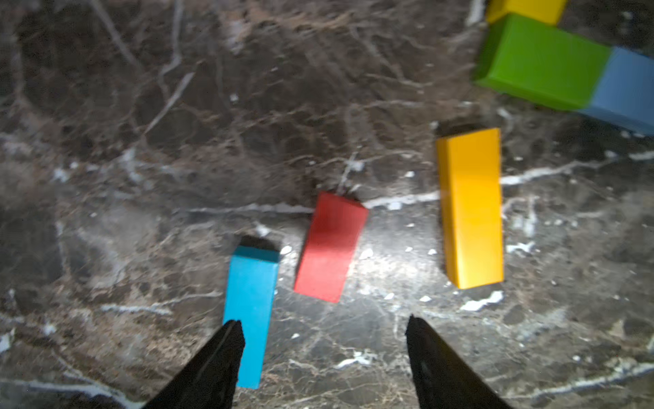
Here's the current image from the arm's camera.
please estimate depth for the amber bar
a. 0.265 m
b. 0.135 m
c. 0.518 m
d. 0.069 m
b
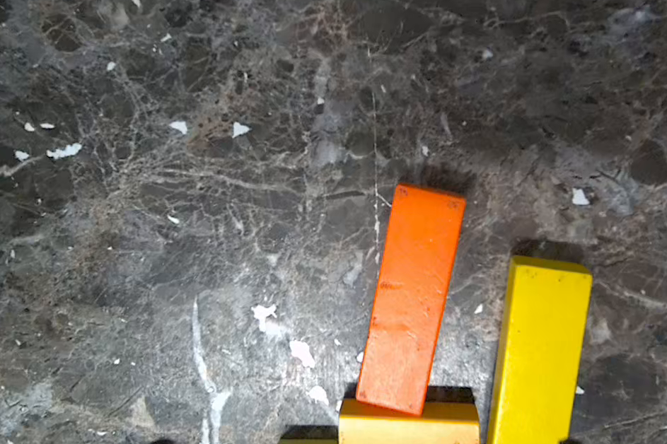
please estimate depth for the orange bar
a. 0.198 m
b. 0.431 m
a
